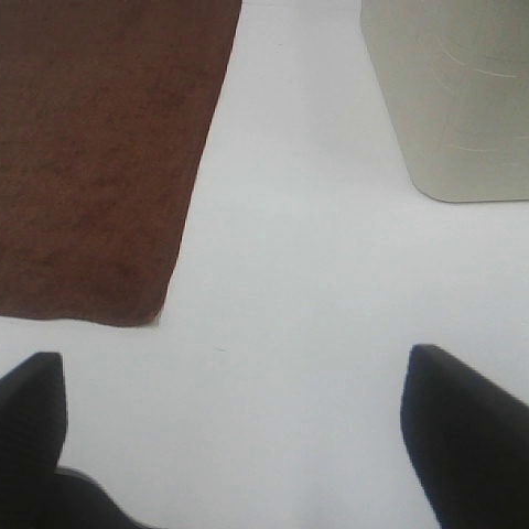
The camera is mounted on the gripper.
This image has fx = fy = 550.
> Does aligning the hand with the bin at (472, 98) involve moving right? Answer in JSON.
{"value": true}
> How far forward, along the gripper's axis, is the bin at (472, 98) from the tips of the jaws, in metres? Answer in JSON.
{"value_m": 0.282}
